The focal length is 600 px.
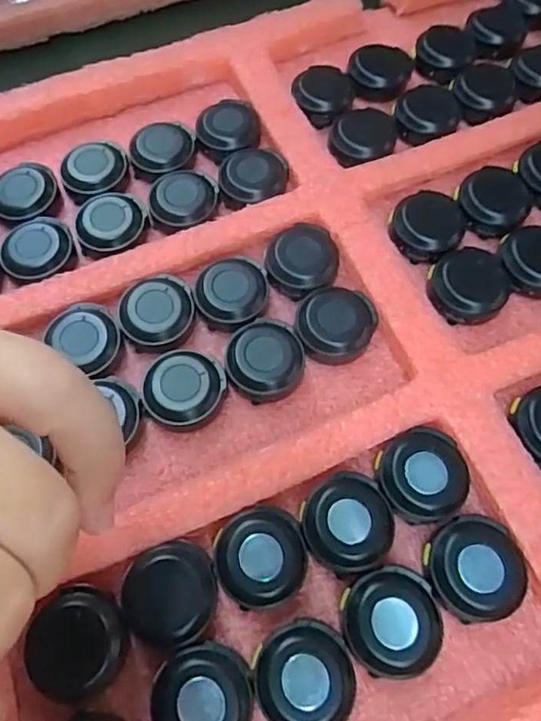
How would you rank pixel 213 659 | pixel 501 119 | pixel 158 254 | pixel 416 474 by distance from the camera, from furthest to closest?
pixel 501 119, pixel 158 254, pixel 416 474, pixel 213 659

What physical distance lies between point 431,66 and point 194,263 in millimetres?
153

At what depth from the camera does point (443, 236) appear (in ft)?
0.801

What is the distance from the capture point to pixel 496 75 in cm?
27.7

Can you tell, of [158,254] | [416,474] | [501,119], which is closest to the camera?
[416,474]

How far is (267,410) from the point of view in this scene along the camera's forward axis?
226 mm

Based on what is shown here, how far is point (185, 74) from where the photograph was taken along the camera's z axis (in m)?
0.278

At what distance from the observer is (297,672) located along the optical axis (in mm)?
184

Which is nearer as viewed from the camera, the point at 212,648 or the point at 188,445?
the point at 212,648

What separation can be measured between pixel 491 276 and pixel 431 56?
0.394 feet

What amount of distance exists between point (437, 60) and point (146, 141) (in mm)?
143

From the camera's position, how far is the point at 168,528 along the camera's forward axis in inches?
7.83

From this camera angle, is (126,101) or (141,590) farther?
(126,101)

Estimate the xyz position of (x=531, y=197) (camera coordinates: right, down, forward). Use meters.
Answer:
(0.110, -0.070, 0.258)

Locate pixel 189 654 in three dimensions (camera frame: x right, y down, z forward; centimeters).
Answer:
(-2.5, 8.8, 18.6)

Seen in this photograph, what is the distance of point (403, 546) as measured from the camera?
0.687 feet

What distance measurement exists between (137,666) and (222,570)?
0.039 metres

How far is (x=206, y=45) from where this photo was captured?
0.277 meters

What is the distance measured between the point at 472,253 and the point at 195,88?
0.155 m

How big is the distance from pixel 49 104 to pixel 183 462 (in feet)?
0.577

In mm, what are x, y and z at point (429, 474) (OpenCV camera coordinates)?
(52, 37, 207)

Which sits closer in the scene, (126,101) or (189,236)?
(189,236)

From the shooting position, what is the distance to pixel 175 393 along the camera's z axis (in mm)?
216
